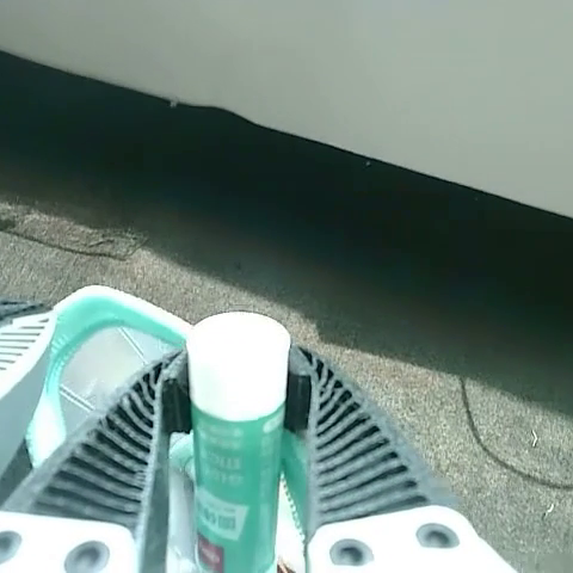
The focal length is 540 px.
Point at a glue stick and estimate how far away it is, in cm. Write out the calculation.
Position in the image: (238, 351)
Edge pixels: (193, 442), (281, 442)
Span in pixels = 281 - 193 = 88 px
True span ≈ 1.9 cm
Depth = focal length * true span / span in pixels = 540 * 1.9 / 88 = 11.7 cm
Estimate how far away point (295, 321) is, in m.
0.355
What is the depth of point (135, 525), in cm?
8.2
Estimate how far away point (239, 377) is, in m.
0.111
